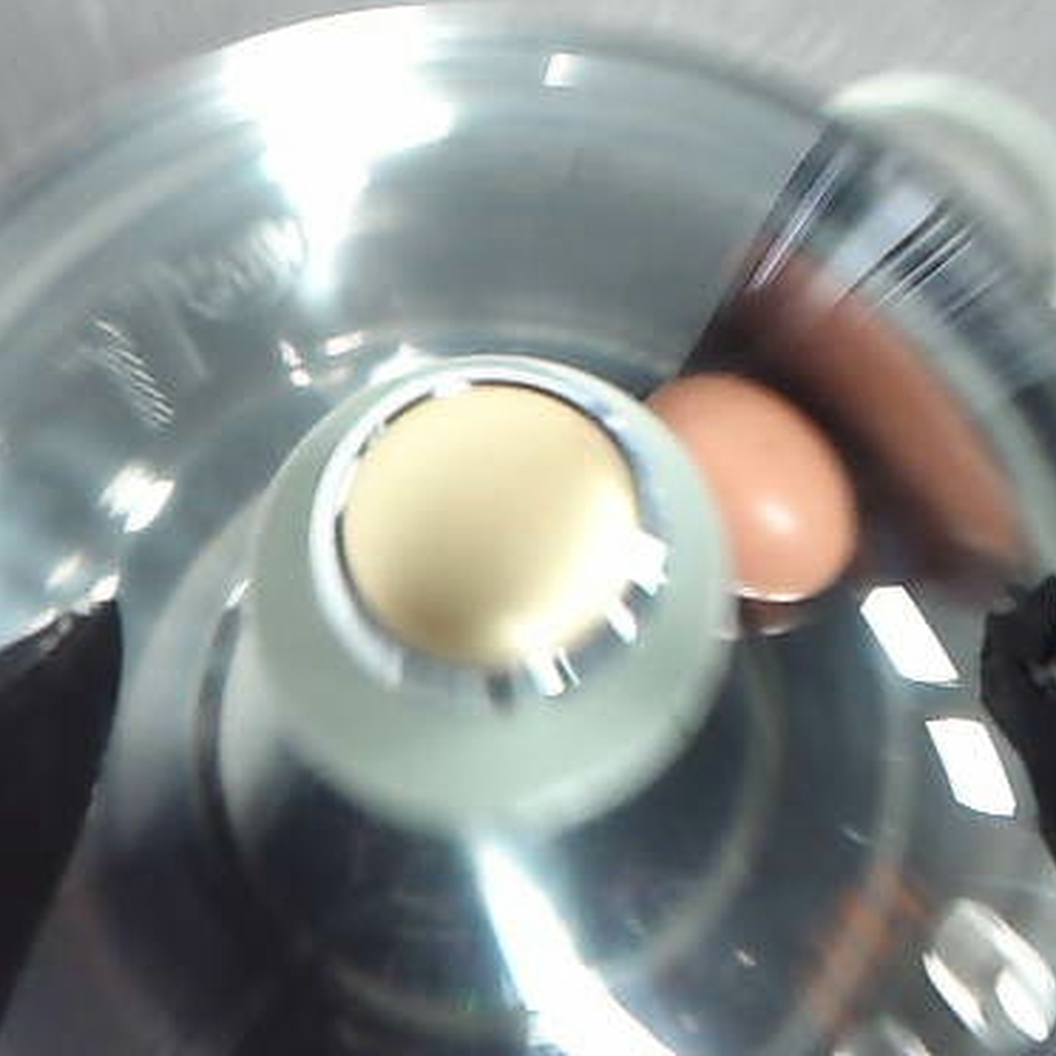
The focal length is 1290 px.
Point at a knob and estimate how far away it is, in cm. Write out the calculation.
Position in the image: (489, 540)
Edges: (383, 631), (601, 432)
Span in the image = sqrt((601 - 383)^2 + (631 - 432)^2) = 295 px
True span ≈ 4.0 cm
Depth = focal length * true span / span in the image = 1290 * 4.0 / 295 = 17.5 cm
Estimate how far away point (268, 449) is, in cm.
29.6
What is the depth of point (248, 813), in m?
0.305
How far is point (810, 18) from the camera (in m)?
0.440
